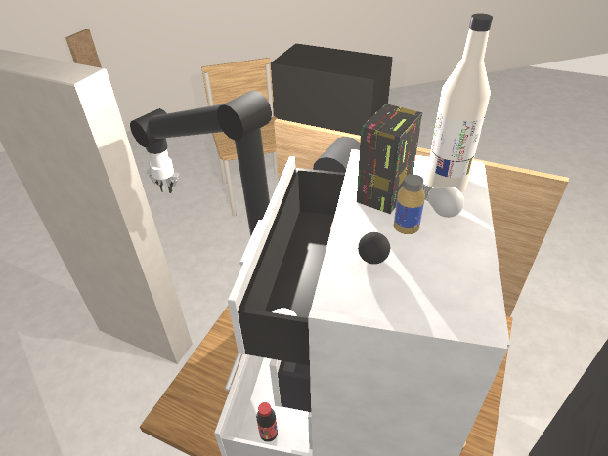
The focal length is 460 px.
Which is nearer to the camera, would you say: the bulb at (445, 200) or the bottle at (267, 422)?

the bulb

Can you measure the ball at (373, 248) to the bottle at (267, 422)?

about 616 millimeters

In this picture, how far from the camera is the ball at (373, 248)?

about 687 millimeters

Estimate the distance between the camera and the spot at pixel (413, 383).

about 696 millimeters

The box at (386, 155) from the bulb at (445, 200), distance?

about 126 millimeters

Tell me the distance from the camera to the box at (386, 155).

about 741 millimeters

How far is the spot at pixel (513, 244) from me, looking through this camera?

about 1391 millimeters

